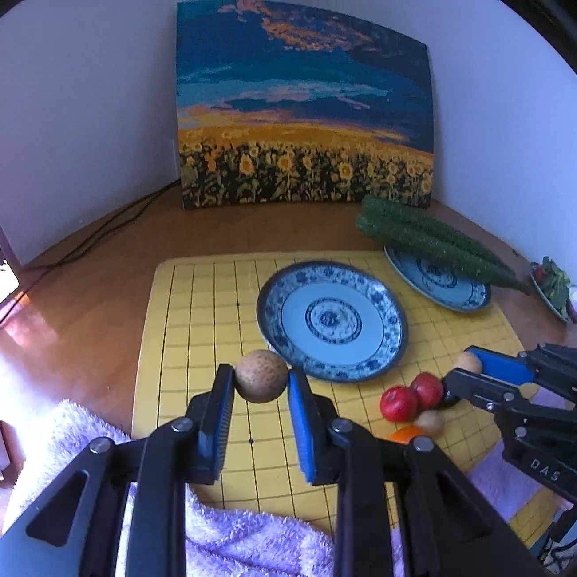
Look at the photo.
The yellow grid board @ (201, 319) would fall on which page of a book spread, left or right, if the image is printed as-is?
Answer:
left
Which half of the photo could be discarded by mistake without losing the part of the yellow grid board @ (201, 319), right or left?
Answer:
right
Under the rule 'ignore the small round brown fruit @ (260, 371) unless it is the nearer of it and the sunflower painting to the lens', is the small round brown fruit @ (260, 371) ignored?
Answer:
no
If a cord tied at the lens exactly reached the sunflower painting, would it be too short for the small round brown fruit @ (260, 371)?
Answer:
no
